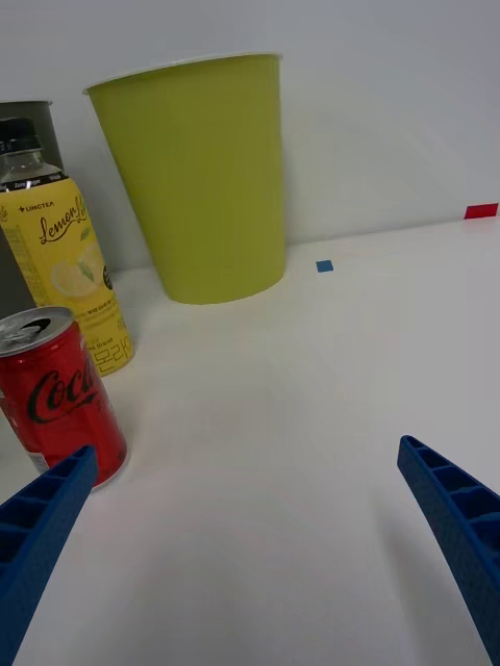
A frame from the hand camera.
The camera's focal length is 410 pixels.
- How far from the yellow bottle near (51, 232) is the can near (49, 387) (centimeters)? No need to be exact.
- 14 centimeters.
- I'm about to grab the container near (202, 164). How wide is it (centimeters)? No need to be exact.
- 17 centimeters.
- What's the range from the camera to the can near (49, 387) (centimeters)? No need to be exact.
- 21 centimeters.
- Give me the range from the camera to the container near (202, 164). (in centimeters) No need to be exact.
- 38 centimeters.
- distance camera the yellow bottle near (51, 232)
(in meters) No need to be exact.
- 0.30 meters.
